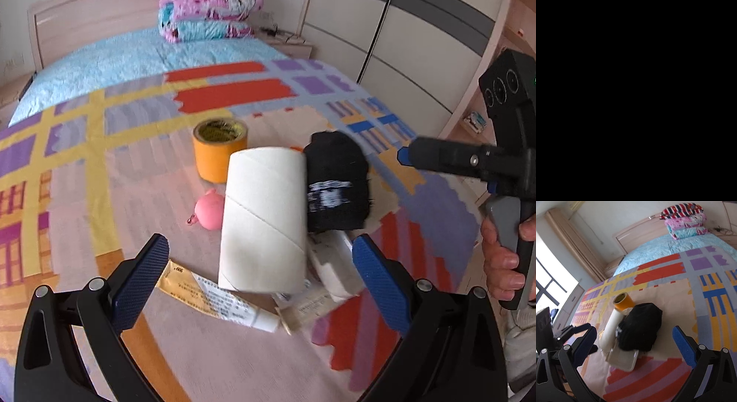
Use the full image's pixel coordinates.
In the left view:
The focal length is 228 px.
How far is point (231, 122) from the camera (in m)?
0.20
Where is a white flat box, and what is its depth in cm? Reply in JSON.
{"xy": [333, 269], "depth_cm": 13.7}
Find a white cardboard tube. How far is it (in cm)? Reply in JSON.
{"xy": [262, 220], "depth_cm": 14.0}
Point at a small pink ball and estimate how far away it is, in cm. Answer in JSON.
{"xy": [210, 213], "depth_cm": 16.2}
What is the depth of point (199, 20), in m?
1.13
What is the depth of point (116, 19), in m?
1.11
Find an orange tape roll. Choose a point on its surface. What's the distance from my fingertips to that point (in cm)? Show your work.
Where the fingertips would meet: at (260, 233), depth: about 13.1 cm
Orange tape roll: at (220, 150), depth: about 17.5 cm
Ahead = object depth - fingertip depth = 17.5 - 13.1 = 4.4 cm
Right of the fingertips: about -3.2 cm
Down from the fingertips: about -5.3 cm
Distance = sqrt(ahead^2 + right^2 + down^2) = sqrt(4.4^2 + (-3.2)^2 + (-5.3)^2) = 7.6 cm
